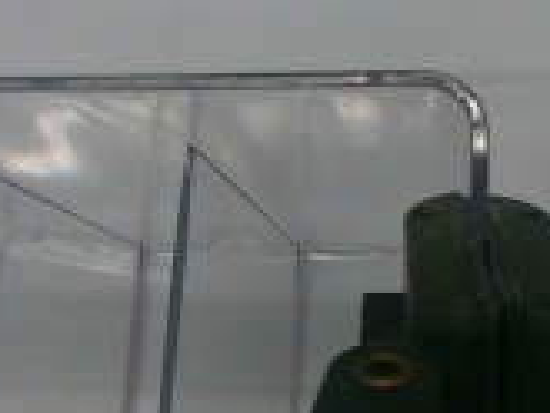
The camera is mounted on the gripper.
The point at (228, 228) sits 196 millimeters from the camera.
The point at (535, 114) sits 181 millimeters from the camera.
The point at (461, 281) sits 82 millimeters from the camera.
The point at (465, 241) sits 93 millimeters from the camera.
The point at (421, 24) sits 195 millimeters from the camera.
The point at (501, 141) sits 181 millimeters from the camera.
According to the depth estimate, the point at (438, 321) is 76 millimeters from the camera.
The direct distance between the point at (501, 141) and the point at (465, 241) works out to 97 millimeters.
